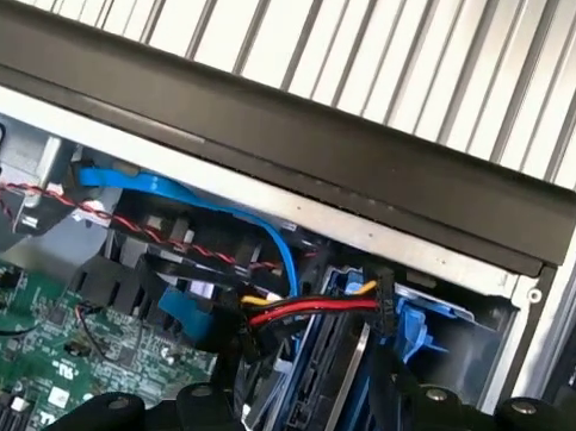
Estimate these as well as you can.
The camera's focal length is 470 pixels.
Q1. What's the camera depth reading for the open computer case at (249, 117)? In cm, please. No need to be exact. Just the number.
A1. 18

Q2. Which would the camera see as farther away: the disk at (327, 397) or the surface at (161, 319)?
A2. surface at (161, 319)

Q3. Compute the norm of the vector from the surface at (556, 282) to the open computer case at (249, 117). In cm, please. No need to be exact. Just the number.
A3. 13

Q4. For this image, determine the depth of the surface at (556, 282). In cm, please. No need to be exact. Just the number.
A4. 17

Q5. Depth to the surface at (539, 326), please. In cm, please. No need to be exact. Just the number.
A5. 17

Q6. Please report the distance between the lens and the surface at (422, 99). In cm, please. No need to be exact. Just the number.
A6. 35

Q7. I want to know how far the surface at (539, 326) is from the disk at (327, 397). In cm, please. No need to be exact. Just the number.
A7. 8

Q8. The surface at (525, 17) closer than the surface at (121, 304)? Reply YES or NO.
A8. NO

